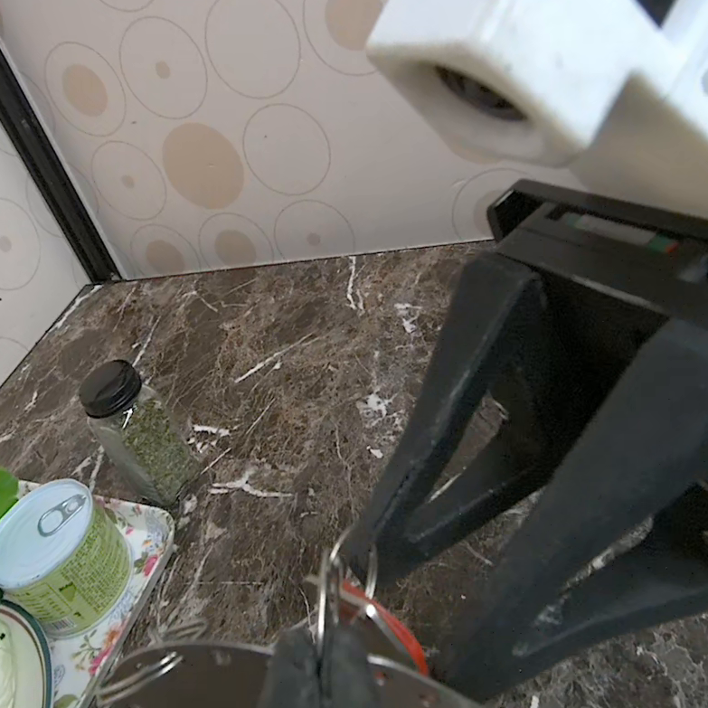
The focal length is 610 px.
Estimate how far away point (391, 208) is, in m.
0.695
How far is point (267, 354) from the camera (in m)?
0.571
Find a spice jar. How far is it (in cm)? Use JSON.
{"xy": [163, 477], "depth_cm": 45.4}
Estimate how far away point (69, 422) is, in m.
0.585
